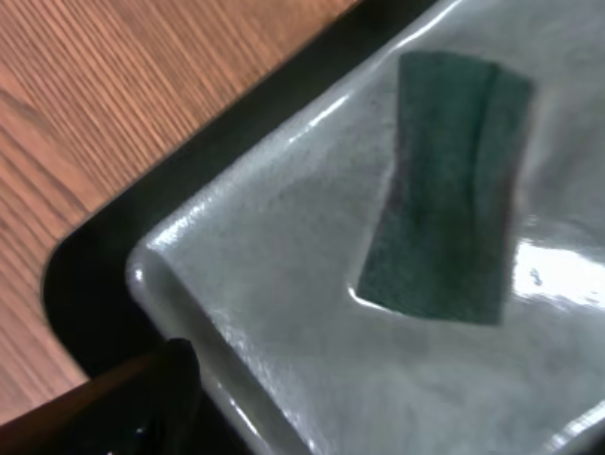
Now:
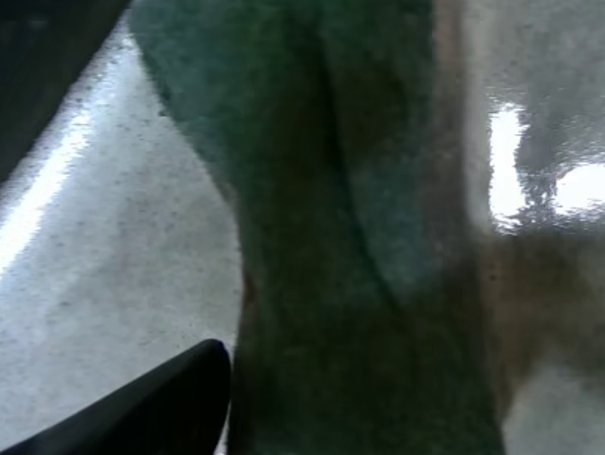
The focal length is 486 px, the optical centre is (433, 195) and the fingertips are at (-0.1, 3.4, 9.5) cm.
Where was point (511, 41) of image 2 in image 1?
[557, 114]
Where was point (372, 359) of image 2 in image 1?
[456, 239]
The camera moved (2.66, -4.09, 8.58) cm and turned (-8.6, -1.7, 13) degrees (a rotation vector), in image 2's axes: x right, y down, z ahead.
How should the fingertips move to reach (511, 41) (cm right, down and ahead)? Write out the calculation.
Match in image 1: (557, 114)
Lens distortion: small
Without the rotation = (557, 114) rotated by (8.6, 1.7, -13) degrees = (547, 7)
Parallax in x = 547 - 511 = 36 px
Pixels from centre = 547 - 433 = 114 px
Depth = (focal length * move right - pixels from centre * move ahead) / parallax = (486 * 2.66 - 114 * 8.58) / 36 = (1292.76 - 978.12) / 36 = 314.64 / 36 = 8.7 cm
Right of the camera = (x - centre x) * depth / focal length = (511 - 433) * 8.7 / 486 = 1.4 cm
Down from the camera = (y - centre y) * depth / focal length = (41 - 195) * 8.7 / 486 = -2.8 cm
Offset = (right, down, depth) - fingertips = (1.4, -2.8, 8.7) - (-0.1, 3.4, 9.5) = (1.5, -6.2, -0.8) cm
Between the fingers? no
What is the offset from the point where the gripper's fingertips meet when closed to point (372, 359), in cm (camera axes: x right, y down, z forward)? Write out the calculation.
Match in image 1: (456, 239)
Lens distortion: small
Without the rotation = (456, 239) rotated by (8.6, 1.7, -13) degrees = (471, 159)
Parallax in y = 159 - 359 = -200 px
Pixels from centre = 159 - 195 = -36 px
Depth = (focal length * move down - pixels from centre * move ahead) / parallax = (486 * (-4.09) - (-36) * 8.58) / (-200) = (-1987.74 - (-308.88)) / (-200) = -1678.86 / (-200) = 8.4 cm
Right of the camera = (x - centre x) * depth / focal length = (372 - 433) * 8.4 / 486 = -1.1 cm
Down from the camera = (y - centre y) * depth / focal length = (359 - 195) * 8.4 / 486 = 2.8 cm
Offset = (right, down, depth) - fingertips = (-1.1, 2.8, 8.4) - (-0.1, 3.4, 9.5) = (-1.0, -0.6, -1.1) cm
Between the fingers? yes
